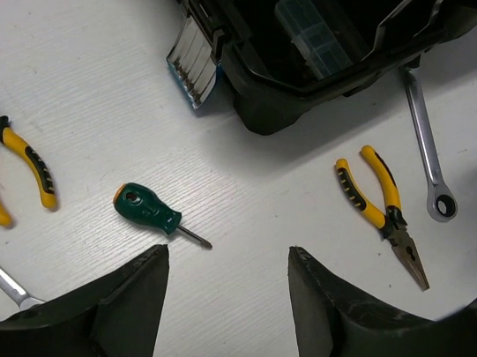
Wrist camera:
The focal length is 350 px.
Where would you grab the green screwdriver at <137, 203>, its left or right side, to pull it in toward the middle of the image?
right

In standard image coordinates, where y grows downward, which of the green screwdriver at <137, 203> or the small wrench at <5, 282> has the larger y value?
the small wrench

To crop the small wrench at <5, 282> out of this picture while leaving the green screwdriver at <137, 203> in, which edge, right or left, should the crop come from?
left

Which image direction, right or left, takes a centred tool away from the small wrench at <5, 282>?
right

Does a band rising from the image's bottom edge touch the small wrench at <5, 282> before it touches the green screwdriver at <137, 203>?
yes

